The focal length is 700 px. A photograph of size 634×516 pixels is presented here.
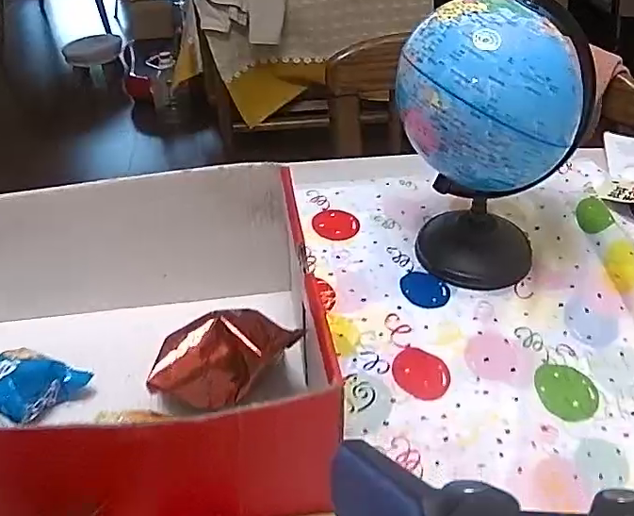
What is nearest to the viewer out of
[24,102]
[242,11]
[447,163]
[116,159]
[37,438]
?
[37,438]

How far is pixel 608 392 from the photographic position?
44.8 cm

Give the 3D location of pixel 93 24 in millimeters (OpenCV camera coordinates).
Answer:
(-1177, -1298, 3578)

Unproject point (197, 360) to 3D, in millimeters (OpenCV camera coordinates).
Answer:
(-69, 60, 404)

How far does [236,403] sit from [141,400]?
0.065 metres

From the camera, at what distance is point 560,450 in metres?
0.411

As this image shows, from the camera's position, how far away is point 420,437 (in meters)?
0.424

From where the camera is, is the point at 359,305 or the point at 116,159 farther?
the point at 116,159

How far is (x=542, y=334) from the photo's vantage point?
49.7 centimetres

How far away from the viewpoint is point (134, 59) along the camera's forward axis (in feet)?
9.254

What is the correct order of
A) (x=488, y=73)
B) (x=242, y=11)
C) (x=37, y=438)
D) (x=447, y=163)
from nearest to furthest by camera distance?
(x=37, y=438) < (x=488, y=73) < (x=447, y=163) < (x=242, y=11)

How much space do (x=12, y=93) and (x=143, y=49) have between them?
655 mm

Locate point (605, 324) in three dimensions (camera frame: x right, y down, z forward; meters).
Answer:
(0.221, 0.046, 0.498)

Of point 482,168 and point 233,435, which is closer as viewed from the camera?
point 233,435

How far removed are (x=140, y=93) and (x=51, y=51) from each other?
1031 millimetres

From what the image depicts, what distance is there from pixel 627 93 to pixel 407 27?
128.5 centimetres

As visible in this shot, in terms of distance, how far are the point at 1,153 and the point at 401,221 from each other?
2.272 metres

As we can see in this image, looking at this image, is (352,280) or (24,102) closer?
(352,280)

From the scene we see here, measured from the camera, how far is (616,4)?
10.198 feet

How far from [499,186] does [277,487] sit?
269 millimetres

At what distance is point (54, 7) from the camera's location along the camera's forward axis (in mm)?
3927

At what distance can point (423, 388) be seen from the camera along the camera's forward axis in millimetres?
457

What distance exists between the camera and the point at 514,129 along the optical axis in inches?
17.53
